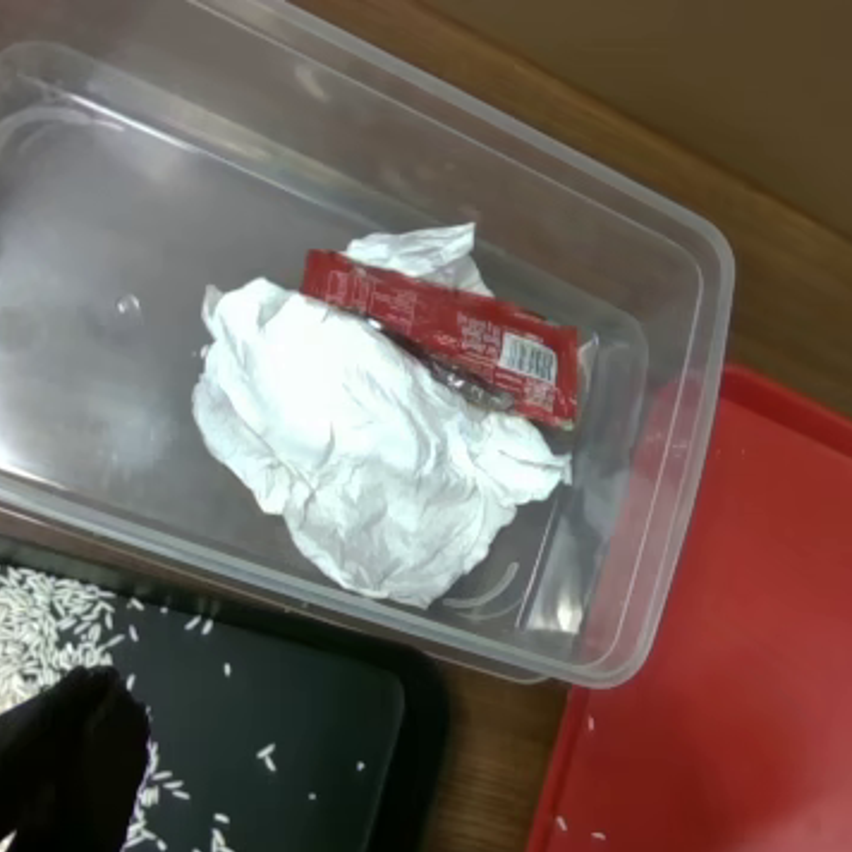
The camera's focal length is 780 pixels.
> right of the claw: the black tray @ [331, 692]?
no
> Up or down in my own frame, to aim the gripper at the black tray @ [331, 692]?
down
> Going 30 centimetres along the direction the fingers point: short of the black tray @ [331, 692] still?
no
